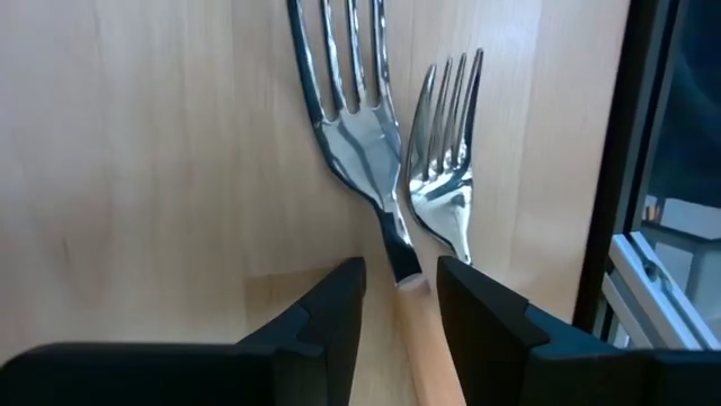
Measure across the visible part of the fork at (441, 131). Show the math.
Physical span ≈ 5.0 cm
Endpoints: (436, 236), (446, 59)
Apparent span = √((446 − 436)² + (236 − 59)²) = 177 px
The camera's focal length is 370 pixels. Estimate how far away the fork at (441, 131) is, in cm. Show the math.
Distance = focal length × physical span ÷ apparent span = 370 × 5.0 ÷ 177 = 10.5 cm
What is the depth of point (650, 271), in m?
0.140
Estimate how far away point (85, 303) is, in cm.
7.7
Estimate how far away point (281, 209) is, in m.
0.089
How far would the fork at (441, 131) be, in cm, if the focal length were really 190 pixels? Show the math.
Distance = focal length × physical span ÷ apparent span = 190 × 5.0 ÷ 177 = 5.4 cm
